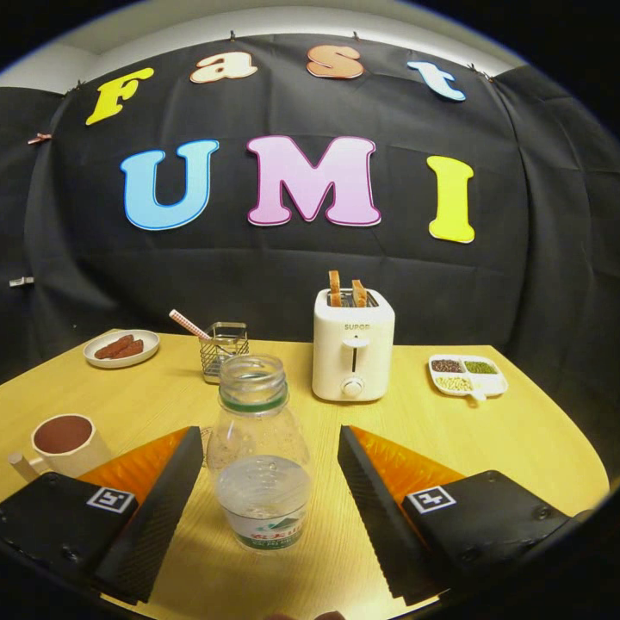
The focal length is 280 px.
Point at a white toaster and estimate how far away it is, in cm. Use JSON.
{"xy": [351, 338], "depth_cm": 38.6}
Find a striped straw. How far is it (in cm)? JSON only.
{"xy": [195, 330], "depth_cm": 46.0}
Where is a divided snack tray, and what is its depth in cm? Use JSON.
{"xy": [486, 381], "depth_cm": 39.7}
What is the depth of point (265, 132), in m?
0.603
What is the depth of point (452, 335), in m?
0.708
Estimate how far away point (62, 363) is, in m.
0.573
